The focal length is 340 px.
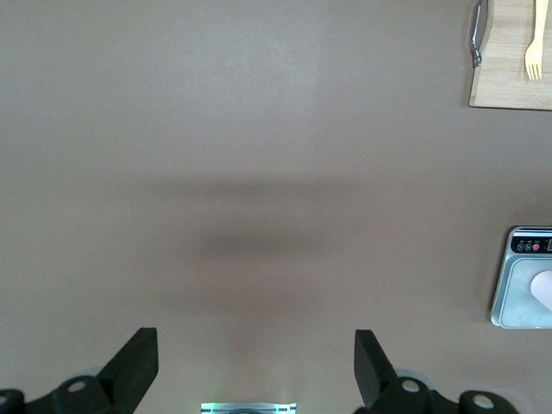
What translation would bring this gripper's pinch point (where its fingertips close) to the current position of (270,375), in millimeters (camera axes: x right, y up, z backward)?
(-6, -267, -499)

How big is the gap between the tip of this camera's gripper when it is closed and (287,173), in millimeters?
410

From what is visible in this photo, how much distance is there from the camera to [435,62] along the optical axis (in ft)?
1.705

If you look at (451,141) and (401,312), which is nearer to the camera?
(451,141)

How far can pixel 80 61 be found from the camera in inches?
19.29

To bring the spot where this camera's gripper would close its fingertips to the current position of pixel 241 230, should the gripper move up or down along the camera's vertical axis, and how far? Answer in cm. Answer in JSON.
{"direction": "up", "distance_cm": 2.8}

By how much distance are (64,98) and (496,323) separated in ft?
2.767

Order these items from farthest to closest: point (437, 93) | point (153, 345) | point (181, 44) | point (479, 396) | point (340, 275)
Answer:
point (340, 275)
point (437, 93)
point (181, 44)
point (153, 345)
point (479, 396)

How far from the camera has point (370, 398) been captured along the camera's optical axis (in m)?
0.121

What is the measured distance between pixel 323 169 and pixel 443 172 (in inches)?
8.21

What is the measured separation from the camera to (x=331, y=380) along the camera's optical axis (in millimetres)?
676

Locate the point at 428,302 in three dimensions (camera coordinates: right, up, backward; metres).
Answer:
(0.287, -0.176, -0.638)

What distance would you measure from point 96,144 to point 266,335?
0.449m

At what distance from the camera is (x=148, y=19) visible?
480 mm

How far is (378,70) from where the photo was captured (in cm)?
51.8

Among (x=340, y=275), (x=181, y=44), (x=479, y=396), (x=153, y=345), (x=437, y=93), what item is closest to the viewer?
(x=479, y=396)

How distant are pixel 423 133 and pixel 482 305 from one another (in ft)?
1.197

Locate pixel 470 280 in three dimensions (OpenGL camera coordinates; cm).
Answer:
(36.5, -13.3, -63.1)

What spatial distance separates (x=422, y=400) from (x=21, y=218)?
0.651 m

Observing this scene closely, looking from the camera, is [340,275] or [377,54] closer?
[377,54]

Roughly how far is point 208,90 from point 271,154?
138 mm

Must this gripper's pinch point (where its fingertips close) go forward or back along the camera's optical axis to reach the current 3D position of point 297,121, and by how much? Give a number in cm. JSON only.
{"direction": "forward", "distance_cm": 36.8}

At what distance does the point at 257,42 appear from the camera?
0.497m

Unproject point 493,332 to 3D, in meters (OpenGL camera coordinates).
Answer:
(0.433, -0.245, -0.666)

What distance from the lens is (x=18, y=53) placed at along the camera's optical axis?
19.00 inches

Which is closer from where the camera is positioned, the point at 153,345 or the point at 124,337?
the point at 153,345

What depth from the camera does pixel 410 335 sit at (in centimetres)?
65.7
